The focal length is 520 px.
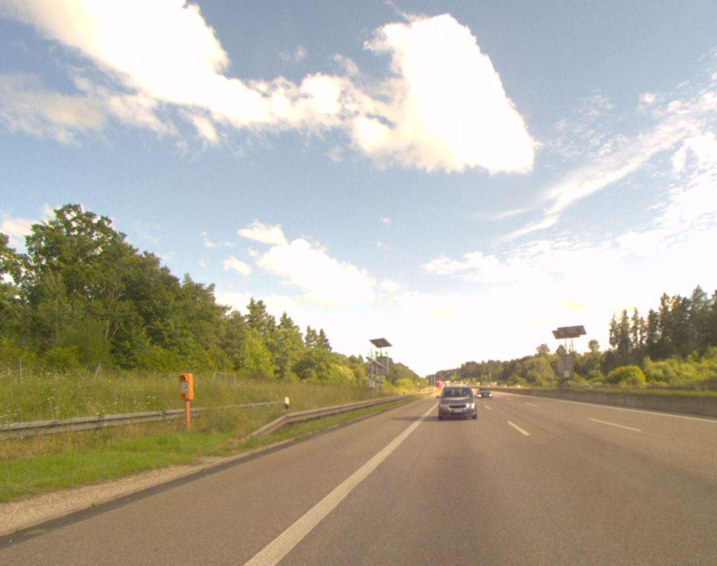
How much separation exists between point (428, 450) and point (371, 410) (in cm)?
1990

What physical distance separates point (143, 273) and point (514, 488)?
236 feet

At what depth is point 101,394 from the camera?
20159 millimetres

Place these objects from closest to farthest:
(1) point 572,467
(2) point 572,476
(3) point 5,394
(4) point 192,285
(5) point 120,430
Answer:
(2) point 572,476 → (1) point 572,467 → (5) point 120,430 → (3) point 5,394 → (4) point 192,285

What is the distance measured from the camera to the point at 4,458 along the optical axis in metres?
10.1

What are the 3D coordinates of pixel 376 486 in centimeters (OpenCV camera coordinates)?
(32, 340, 831)

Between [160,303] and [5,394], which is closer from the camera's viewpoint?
[5,394]

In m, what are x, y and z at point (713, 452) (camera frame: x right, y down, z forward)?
(7.90, 3.64, 9.89)

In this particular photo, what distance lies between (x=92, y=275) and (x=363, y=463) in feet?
197

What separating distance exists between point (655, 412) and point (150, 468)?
22.4 meters

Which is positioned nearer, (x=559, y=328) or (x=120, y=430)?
(x=120, y=430)

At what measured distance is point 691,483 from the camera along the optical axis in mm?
7019

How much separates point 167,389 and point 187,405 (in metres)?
2.91

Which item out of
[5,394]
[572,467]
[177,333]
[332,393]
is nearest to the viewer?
[572,467]

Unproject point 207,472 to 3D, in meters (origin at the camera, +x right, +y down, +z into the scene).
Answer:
(-3.04, 3.94, 10.85)

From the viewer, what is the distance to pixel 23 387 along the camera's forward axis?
17957 millimetres

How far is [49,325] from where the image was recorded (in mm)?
57828

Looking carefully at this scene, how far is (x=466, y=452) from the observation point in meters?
12.0

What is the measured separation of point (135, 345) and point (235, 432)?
54826 mm

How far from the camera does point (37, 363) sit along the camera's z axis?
25963 mm

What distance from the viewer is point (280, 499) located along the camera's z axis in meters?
7.80

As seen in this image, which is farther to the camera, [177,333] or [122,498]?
[177,333]

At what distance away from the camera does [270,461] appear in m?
12.4
